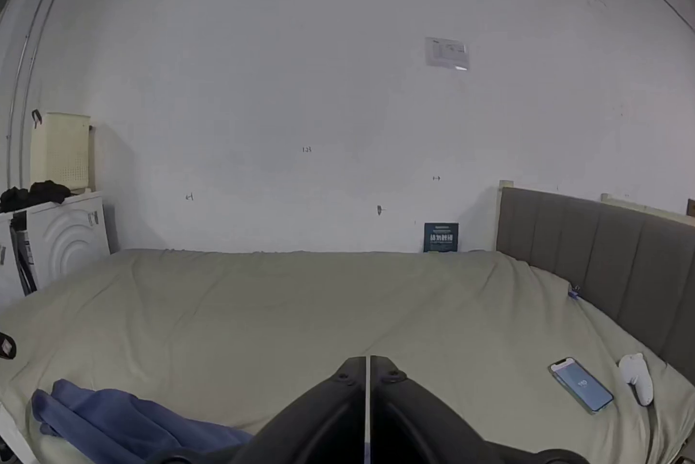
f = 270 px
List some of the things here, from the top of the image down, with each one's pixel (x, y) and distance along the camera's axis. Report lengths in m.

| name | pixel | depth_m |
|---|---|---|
| dark blue book | [437, 237] | 1.317 |
| smartphone | [585, 387] | 0.355 |

